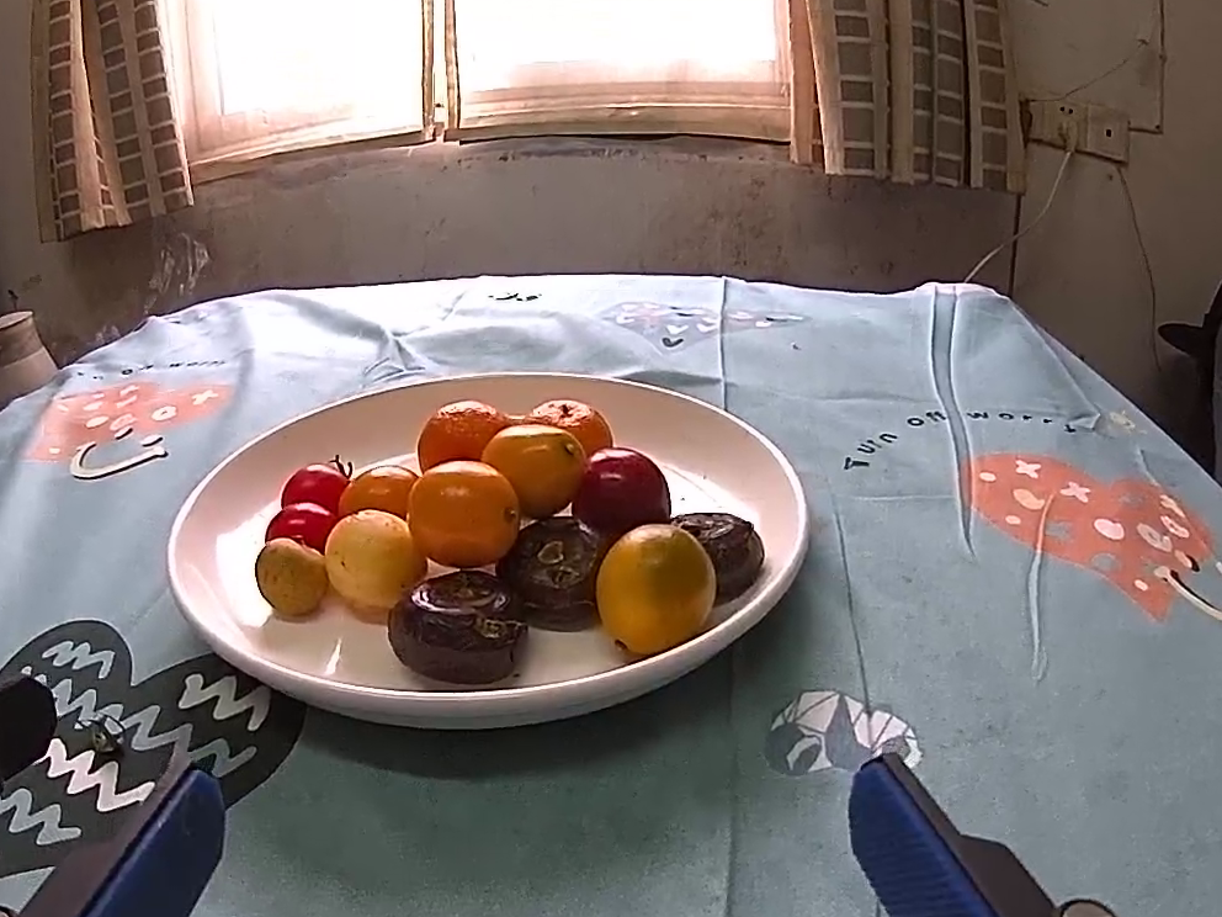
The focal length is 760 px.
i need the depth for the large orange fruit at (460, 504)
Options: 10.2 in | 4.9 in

10.2 in

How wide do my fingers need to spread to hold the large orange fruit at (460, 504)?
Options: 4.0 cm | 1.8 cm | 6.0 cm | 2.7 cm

4.0 cm

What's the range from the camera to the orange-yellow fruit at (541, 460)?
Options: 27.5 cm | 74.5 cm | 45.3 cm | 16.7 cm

27.5 cm

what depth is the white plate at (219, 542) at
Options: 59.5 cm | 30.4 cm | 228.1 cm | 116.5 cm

30.4 cm

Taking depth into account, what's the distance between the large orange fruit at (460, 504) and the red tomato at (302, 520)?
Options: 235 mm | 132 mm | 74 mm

74 mm

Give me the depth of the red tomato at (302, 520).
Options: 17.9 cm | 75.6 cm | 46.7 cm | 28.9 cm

28.9 cm

